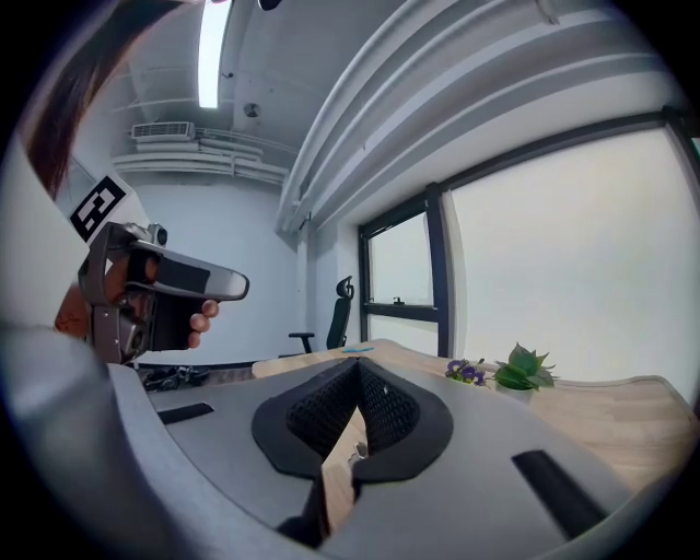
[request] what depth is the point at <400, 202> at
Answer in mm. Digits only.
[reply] 1300
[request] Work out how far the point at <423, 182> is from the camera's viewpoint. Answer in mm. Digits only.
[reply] 999
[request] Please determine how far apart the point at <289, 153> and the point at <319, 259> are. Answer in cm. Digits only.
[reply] 171.5
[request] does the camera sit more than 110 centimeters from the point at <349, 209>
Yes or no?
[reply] Yes.
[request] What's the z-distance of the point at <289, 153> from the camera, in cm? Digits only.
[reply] 203.5
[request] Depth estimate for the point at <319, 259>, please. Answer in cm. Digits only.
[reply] 208.5
